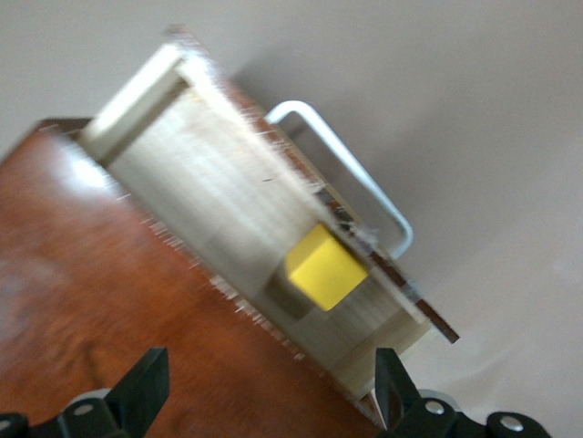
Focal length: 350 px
Relative to my fingers, the yellow block near (x=322, y=269) is on my right.
In the pointing direction, the distance still to close between the jaws and the white handle near (x=399, y=248) is 317 mm.
Relative to where the jaws point in the wrist view, the yellow block near (x=322, y=269) is 17 mm up.
Measured left/right from the fingertips, the white handle near (x=399, y=248) sits 153 mm to the right.
The distance between the lens and the yellow block near (x=322, y=269) is 270 mm.
